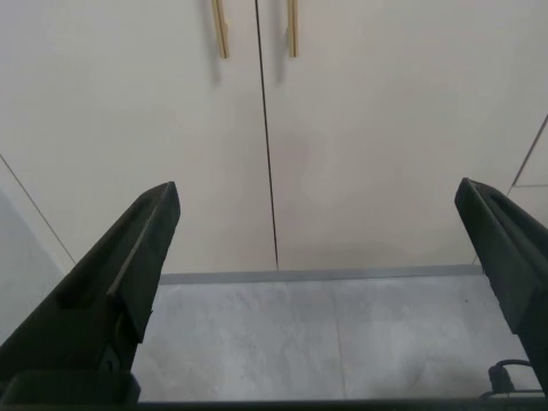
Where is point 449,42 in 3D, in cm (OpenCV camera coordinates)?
(21.3, -19.8, 44.3)

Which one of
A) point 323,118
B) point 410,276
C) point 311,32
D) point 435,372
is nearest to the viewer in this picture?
point 311,32

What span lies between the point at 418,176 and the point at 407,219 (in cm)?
10.1

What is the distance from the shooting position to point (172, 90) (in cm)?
49.2

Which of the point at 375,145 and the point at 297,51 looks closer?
the point at 297,51

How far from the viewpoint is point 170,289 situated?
87.7 centimetres

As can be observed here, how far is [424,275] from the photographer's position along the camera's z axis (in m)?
0.859

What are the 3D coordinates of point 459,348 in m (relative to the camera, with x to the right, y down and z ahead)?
(0.377, 0.292, 0.733)

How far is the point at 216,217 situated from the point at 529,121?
50.8cm

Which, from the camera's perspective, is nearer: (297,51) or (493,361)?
(297,51)

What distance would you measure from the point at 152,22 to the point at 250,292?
23.40 inches

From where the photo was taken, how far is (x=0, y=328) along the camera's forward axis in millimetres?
628

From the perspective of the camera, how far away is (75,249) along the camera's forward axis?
724 millimetres

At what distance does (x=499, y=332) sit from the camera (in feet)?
2.466

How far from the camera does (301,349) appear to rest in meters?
0.755

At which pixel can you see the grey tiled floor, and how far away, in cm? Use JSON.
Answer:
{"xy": [305, 331], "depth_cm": 78.3}

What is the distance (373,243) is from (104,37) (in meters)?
0.539

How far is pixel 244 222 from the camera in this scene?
26.11 inches
